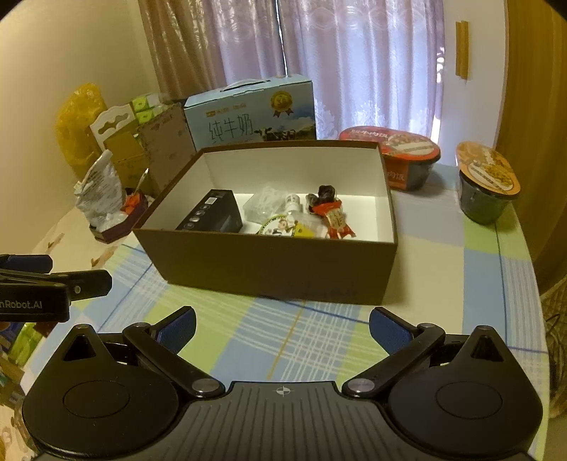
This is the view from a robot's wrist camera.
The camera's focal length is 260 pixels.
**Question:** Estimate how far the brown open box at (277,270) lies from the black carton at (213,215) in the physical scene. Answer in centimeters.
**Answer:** 14.2 centimeters

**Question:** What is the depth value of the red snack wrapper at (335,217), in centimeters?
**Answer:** 40.7 centimeters

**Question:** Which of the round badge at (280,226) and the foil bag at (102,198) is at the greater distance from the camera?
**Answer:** The foil bag

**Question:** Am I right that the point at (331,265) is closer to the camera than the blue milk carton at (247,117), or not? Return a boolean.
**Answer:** True

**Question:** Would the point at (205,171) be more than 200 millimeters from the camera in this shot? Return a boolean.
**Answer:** True

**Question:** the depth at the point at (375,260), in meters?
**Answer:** 0.262 meters

